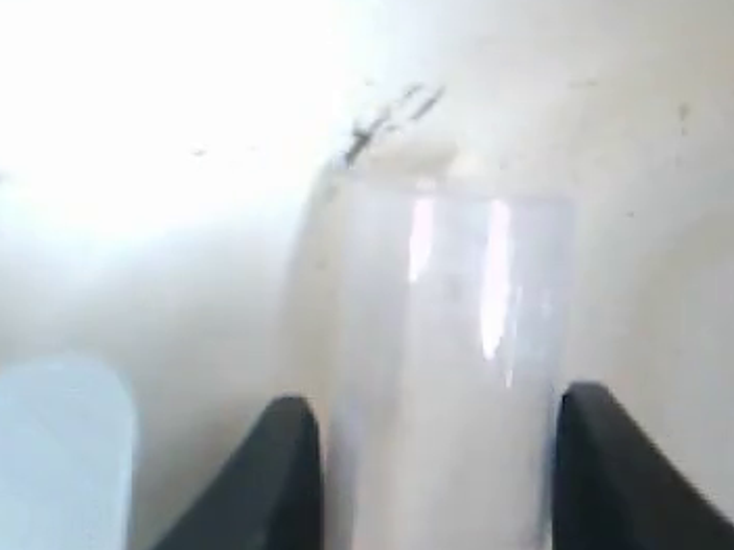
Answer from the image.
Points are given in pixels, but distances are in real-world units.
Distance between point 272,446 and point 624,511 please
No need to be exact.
4 centimeters

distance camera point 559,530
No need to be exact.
12 centimeters

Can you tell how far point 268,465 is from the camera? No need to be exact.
10 centimeters

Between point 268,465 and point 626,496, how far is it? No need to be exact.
3 centimeters

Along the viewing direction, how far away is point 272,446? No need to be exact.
11 centimeters

